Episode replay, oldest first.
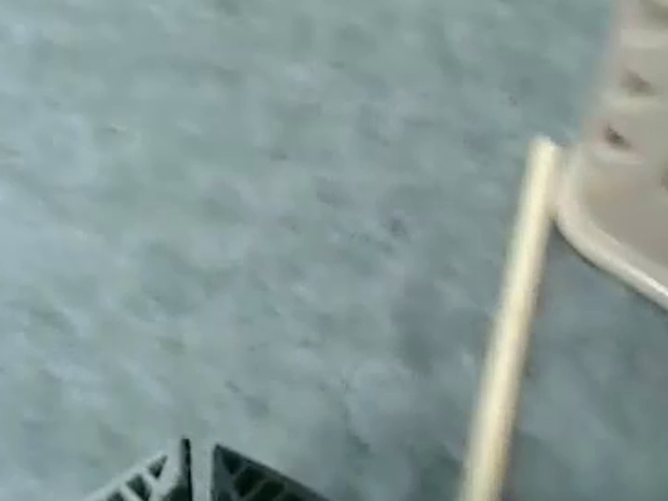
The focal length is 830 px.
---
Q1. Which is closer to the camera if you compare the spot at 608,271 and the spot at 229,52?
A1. The spot at 608,271.

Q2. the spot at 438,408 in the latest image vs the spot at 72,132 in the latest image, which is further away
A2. The spot at 72,132 in the latest image.

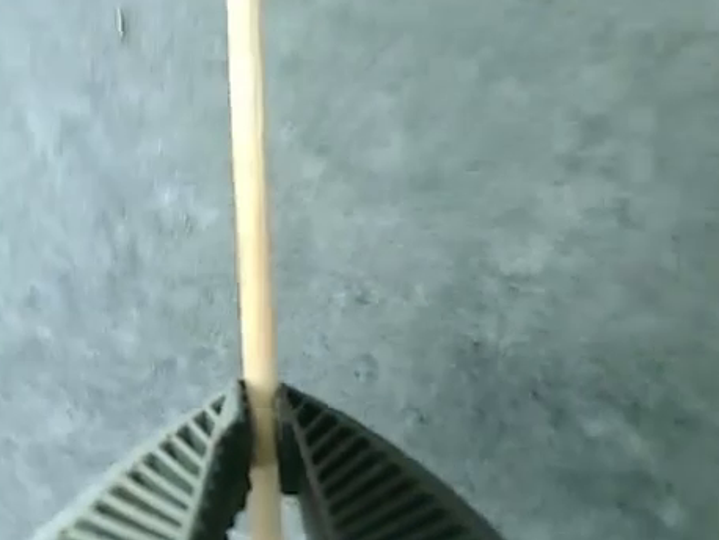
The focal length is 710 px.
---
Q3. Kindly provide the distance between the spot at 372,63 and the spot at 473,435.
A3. Around 108 millimetres.

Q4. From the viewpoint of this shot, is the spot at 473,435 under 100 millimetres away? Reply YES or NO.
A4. NO.

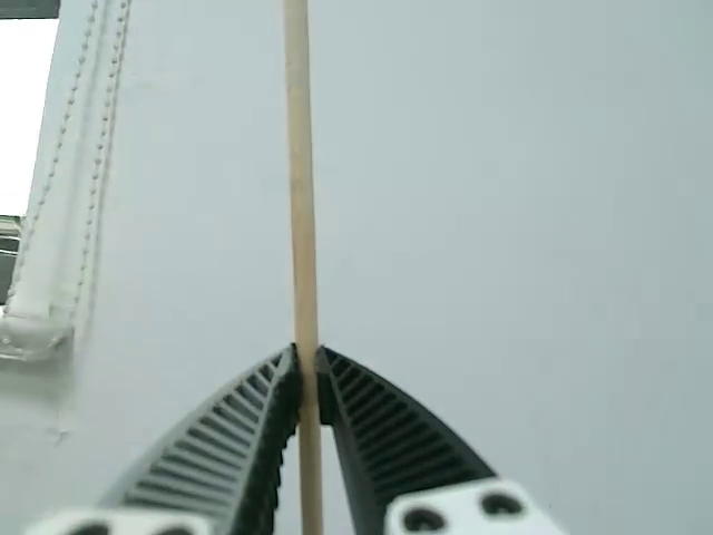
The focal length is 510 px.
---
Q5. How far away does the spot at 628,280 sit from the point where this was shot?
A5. Around 356 millimetres.

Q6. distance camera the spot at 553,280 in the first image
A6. Around 156 millimetres.

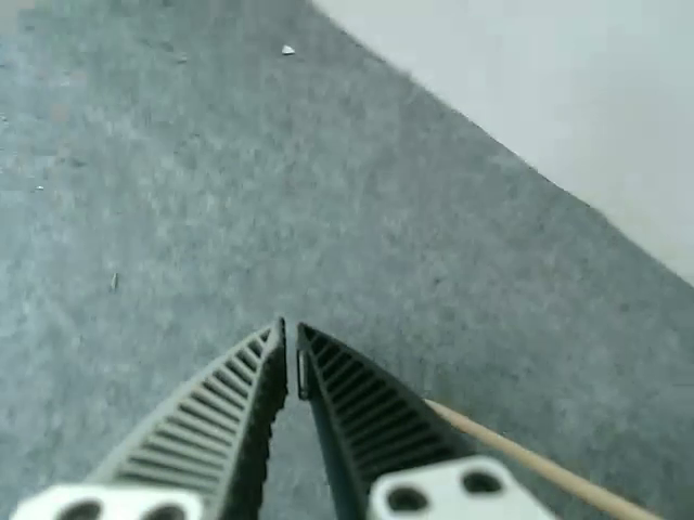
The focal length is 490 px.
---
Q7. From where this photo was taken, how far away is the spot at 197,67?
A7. Around 298 millimetres.

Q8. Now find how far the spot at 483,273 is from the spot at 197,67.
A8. Around 211 millimetres.

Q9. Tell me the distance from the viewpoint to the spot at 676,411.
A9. Around 288 millimetres.

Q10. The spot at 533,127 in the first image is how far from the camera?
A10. Around 171 millimetres.

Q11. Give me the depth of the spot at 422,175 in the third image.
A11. Around 364 millimetres.

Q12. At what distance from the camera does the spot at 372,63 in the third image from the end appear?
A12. Around 207 millimetres.

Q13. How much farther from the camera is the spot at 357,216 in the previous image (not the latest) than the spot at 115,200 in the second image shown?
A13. 165 millimetres.

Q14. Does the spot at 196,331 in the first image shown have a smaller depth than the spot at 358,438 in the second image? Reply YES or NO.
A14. NO.

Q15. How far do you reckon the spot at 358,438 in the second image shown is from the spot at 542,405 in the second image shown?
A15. Around 90 millimetres.

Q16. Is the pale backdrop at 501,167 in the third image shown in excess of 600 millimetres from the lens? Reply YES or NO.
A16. NO.

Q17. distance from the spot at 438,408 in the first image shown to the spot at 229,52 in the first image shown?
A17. Around 94 millimetres.

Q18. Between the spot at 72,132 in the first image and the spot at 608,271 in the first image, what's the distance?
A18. Around 117 millimetres.

